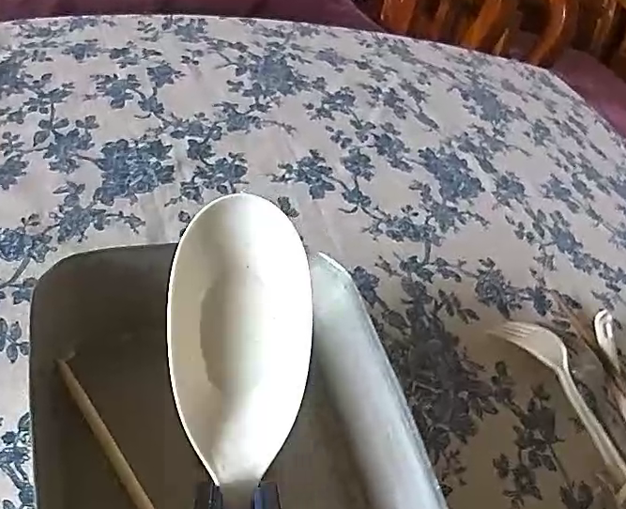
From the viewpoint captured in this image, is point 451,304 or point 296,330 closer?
point 296,330

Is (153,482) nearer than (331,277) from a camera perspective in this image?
Yes

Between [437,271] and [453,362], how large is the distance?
6.7cm

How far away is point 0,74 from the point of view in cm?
40.4

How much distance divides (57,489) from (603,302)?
356mm

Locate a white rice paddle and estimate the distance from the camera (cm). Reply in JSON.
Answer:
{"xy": [239, 338], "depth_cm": 15.1}

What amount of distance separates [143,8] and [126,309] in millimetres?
795

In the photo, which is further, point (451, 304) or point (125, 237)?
point (451, 304)

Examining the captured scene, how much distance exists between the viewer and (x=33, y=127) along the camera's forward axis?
35.7 cm

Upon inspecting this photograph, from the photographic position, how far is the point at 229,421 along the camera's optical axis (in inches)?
5.39

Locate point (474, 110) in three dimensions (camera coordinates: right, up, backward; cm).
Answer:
(16.1, 14.6, -54.7)

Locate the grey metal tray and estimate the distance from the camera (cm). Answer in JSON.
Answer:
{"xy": [361, 394], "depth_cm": 21.7}

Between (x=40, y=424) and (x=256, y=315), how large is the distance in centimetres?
8.0

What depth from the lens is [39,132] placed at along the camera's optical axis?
0.35 m

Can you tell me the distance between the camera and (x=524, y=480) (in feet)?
0.80

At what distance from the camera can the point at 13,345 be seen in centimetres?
22.8

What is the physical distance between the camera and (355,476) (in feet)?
0.73

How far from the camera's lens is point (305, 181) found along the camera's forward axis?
1.219ft

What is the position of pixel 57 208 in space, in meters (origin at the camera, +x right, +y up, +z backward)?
(-0.141, 0.029, -0.300)
